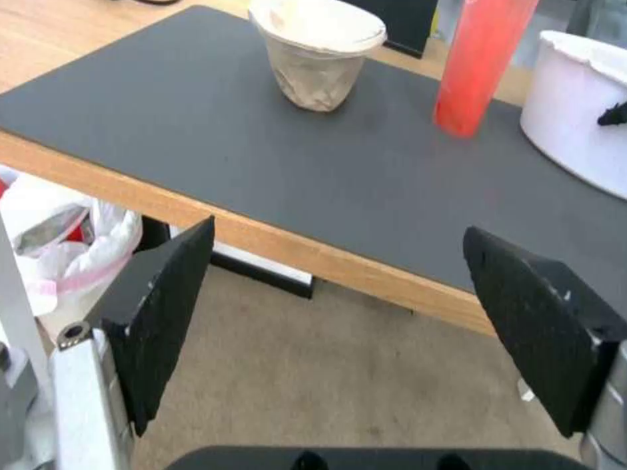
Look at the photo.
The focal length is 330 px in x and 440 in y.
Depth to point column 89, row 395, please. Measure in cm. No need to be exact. 6cm.
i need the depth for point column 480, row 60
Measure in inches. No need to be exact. 14in.
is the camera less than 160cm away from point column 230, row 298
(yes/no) Yes.
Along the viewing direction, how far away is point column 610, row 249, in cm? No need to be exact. 30cm.
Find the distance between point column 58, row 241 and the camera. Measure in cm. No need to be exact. 73cm.
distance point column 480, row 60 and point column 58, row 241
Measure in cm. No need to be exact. 87cm.
